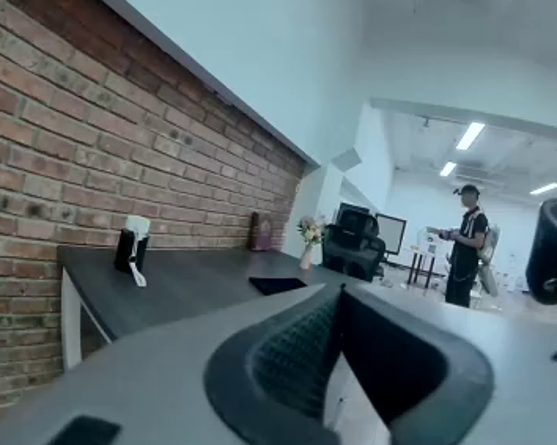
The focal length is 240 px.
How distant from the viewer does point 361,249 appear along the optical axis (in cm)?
165.1

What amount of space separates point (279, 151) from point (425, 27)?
184.2cm

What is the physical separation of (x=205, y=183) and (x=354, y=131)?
118.4 cm

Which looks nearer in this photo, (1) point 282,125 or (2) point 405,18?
(1) point 282,125

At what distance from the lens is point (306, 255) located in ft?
4.397

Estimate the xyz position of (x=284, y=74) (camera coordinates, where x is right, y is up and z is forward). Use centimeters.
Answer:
(-0.1, 72.6, 103.7)

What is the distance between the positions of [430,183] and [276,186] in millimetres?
4692

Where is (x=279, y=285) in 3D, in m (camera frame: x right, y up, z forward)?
(-0.001, -0.251, 0.976)

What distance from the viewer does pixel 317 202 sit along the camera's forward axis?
1.777 metres

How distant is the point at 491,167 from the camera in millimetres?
3721

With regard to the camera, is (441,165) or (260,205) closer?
(260,205)

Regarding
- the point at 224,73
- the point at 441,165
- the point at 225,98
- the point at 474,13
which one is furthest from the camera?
the point at 441,165

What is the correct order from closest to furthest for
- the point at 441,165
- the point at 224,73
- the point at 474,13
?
the point at 224,73 < the point at 474,13 < the point at 441,165

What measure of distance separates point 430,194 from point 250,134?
498.0 cm

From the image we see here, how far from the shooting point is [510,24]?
3.210 feet

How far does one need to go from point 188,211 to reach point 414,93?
1.808 m

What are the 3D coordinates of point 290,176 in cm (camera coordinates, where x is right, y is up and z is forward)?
(8.0, 32.5, 169.8)

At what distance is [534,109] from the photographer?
3.309ft

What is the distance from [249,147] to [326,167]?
735 millimetres

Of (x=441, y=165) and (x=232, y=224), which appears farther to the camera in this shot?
(x=441, y=165)

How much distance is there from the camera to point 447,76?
134.9 cm

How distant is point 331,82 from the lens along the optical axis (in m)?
1.469

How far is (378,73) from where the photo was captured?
1.634 m
